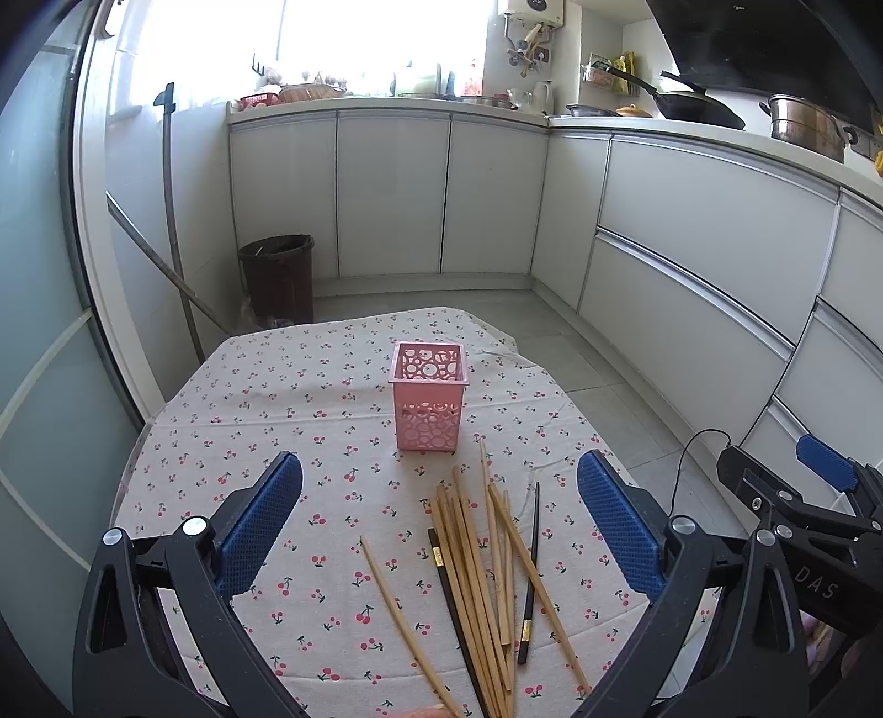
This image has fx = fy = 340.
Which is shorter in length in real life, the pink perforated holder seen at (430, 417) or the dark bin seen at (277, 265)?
The pink perforated holder

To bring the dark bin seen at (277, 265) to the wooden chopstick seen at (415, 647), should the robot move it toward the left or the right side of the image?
Right

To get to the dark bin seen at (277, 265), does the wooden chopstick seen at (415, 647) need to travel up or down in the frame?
Up

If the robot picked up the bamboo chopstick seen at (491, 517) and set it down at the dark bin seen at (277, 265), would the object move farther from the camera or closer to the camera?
Farther

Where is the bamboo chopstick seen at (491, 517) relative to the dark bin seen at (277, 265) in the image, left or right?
Right

